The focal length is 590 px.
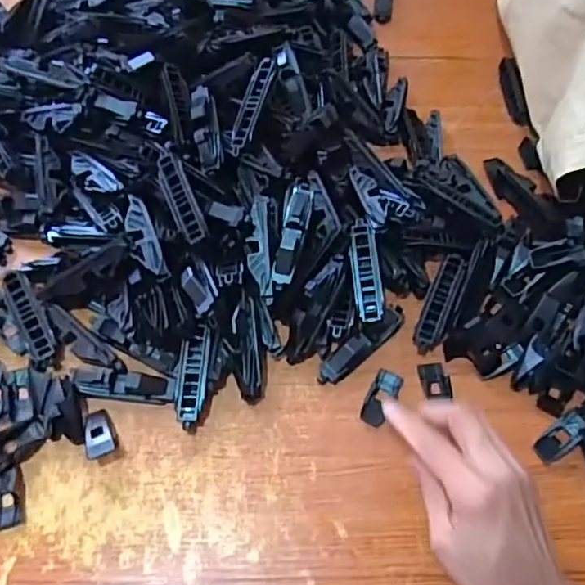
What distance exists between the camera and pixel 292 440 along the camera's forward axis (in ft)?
1.317

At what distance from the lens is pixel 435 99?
56.7cm

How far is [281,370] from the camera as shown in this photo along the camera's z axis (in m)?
0.428

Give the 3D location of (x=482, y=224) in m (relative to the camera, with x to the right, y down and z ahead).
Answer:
(0.150, -0.054, 0.461)

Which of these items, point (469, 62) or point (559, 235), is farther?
point (469, 62)

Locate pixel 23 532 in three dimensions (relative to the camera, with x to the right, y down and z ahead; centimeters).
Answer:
(-16.9, 15.1, 37.1)

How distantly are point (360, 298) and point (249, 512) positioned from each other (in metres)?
0.163

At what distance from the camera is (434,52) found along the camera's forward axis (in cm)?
60.2

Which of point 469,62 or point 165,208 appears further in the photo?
point 469,62

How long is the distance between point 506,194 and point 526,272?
88 millimetres

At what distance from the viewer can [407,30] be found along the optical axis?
2.021ft

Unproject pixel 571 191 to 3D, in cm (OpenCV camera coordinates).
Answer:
(20.8, -7.6, 43.3)

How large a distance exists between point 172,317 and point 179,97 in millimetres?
186

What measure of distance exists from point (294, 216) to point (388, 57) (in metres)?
0.261

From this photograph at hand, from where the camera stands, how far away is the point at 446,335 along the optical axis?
0.427 meters

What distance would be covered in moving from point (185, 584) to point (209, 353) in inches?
5.75

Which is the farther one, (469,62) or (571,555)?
(469,62)

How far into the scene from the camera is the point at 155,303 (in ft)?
1.357

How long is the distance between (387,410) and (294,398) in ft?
0.247

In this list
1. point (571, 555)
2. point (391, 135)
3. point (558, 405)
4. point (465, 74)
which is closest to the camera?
point (571, 555)

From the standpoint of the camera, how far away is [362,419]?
406 mm

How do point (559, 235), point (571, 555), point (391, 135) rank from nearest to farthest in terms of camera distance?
point (571, 555) → point (559, 235) → point (391, 135)

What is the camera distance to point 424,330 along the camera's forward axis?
1.397 ft
